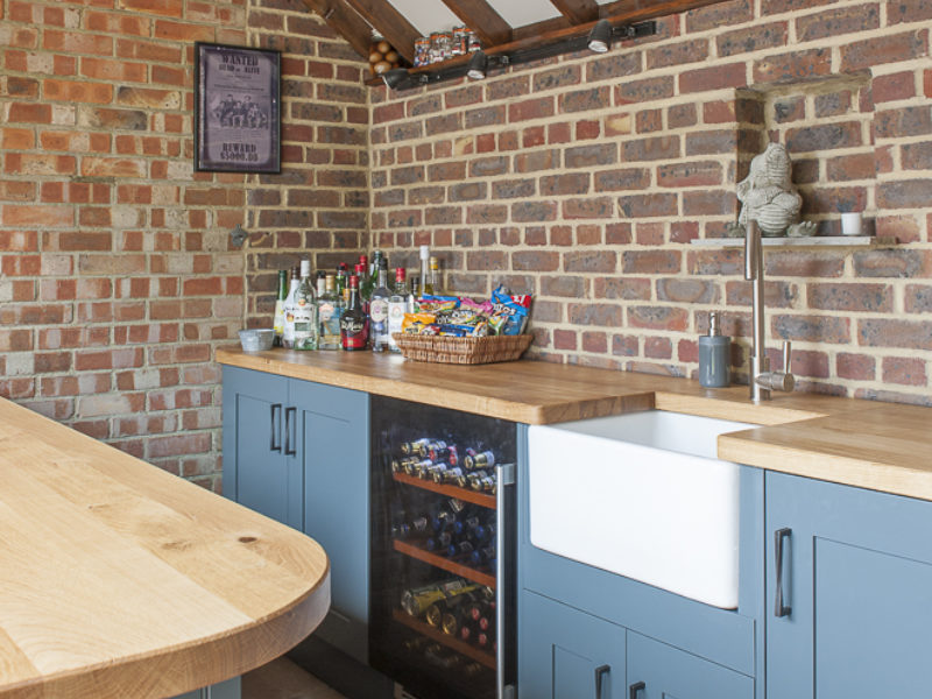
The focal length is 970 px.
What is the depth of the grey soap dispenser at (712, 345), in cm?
239.6
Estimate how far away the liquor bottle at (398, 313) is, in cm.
334.2
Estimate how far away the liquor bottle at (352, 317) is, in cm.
341.0
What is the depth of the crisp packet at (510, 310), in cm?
306.6
